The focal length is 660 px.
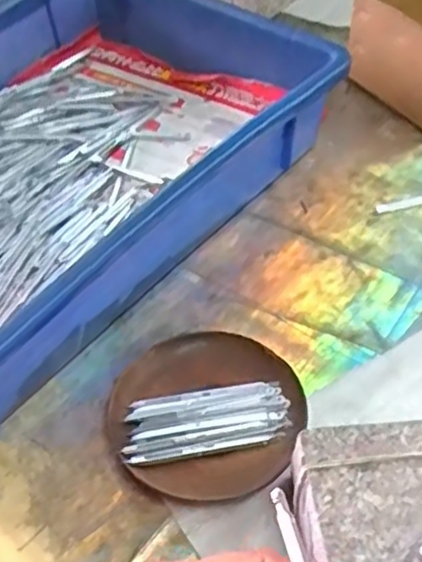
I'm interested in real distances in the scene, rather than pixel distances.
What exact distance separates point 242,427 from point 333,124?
0.31 meters

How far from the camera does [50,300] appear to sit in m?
0.38

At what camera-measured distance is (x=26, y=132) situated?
56.7 centimetres

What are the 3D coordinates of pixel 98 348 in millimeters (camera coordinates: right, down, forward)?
(-78, 47, 449)

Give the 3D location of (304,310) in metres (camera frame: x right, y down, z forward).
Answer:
(0.063, 0.022, 0.460)

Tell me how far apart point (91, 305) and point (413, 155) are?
0.29 metres

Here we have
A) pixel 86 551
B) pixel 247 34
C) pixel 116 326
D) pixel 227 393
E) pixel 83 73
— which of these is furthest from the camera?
pixel 83 73

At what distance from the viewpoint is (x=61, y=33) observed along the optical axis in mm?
638

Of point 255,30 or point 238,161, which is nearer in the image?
point 238,161

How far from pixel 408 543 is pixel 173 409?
0.519 ft

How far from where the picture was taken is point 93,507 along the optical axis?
1.219ft

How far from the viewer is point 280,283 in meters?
0.48

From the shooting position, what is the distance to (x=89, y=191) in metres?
0.53

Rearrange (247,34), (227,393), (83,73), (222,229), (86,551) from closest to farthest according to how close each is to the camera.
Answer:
(86,551)
(227,393)
(222,229)
(247,34)
(83,73)

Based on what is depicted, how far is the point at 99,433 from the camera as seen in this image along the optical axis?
0.40 m

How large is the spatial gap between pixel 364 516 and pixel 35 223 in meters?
0.33

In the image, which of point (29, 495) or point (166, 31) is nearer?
point (29, 495)

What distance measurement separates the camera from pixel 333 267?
19.11 inches

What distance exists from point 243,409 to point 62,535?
12.9 cm

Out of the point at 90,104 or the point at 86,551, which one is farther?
the point at 90,104

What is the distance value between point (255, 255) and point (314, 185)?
8.3cm

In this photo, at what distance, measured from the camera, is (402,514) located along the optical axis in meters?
0.30

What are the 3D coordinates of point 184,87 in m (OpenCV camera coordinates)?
(-0.025, -0.165, 0.618)
